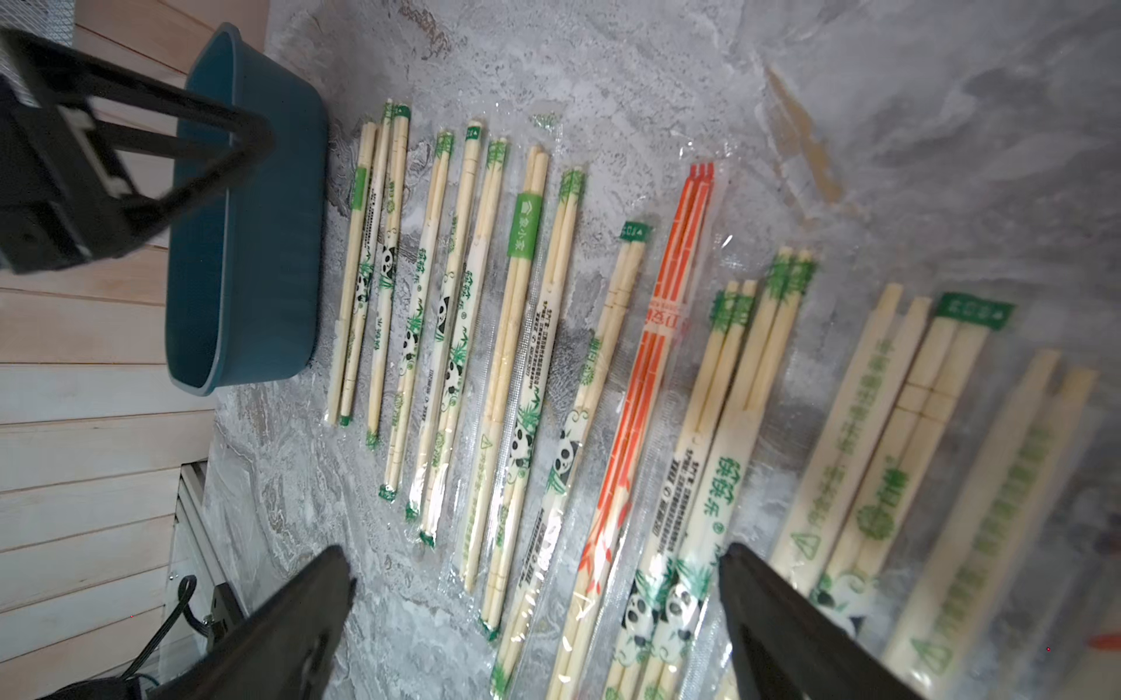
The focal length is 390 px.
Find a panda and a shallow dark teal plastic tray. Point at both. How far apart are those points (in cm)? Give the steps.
Panda: at (632, 652), depth ≈ 14.3 cm
Shallow dark teal plastic tray: at (243, 256), depth ≈ 25.6 cm
Offset across the image ≈ 27.8 cm
Depth offset = 25.6 - 14.3 = 11.3 cm
Distance = √(offset across the image² + depth offset²) = √(27.8² + 11.3²) = 30.0 cm
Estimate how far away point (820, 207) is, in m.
0.117
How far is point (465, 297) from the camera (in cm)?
20.3
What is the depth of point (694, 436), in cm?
13.3
